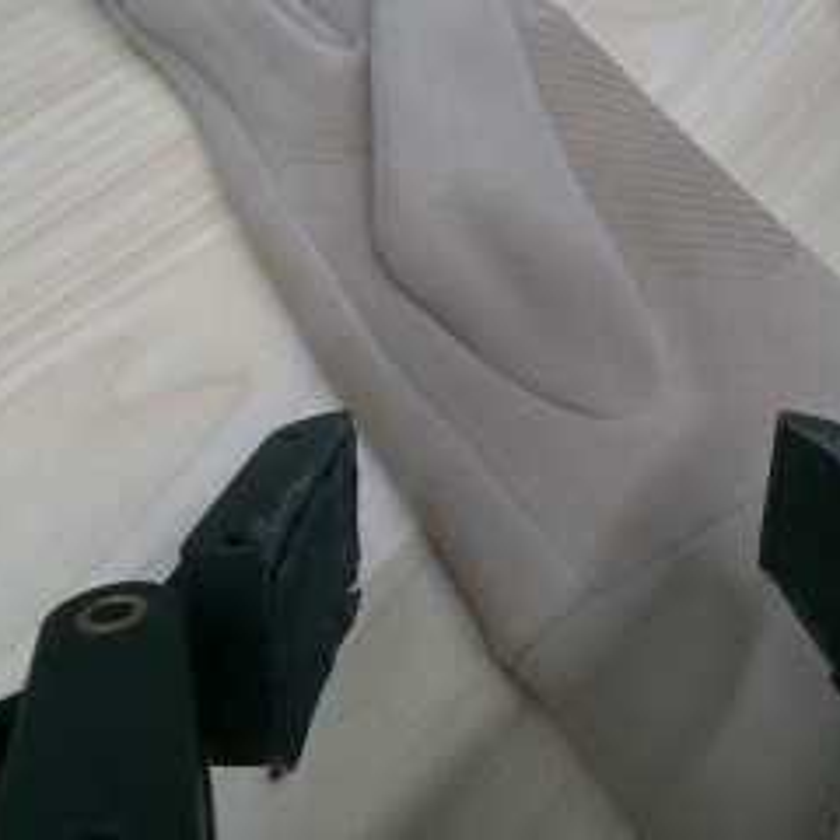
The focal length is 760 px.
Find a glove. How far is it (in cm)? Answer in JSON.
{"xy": [572, 320], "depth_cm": 12.7}
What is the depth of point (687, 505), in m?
0.113
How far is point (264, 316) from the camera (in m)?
0.142
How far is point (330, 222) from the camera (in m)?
0.151
